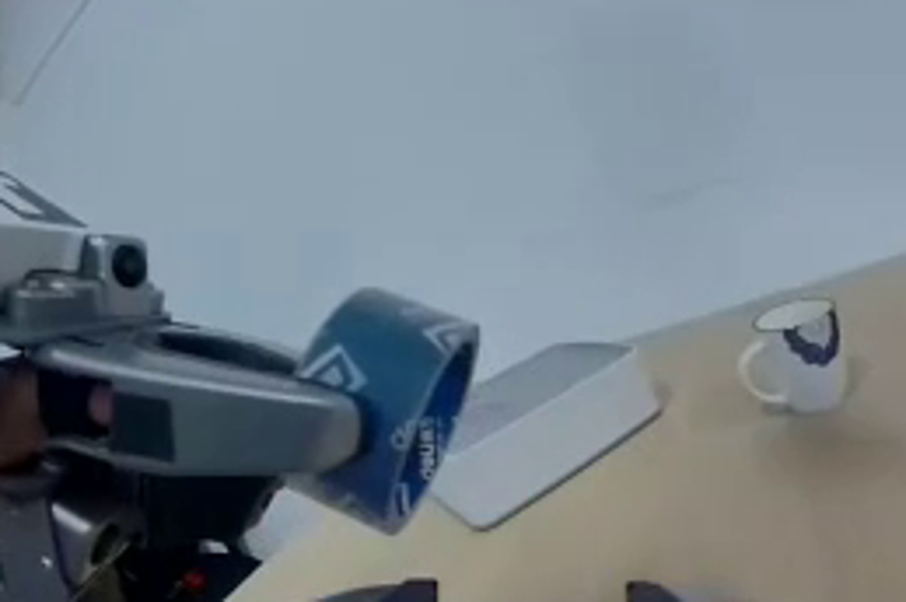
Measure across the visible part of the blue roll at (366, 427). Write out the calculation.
Actual span ~ 7.7 cm
Edges: (339, 510), (409, 301)
Span in pixels = sqrt((409 - 339)**2 + (510 - 301)**2) = 220 px
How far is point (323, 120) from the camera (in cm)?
101.1
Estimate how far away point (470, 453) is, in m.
0.49
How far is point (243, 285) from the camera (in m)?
1.20
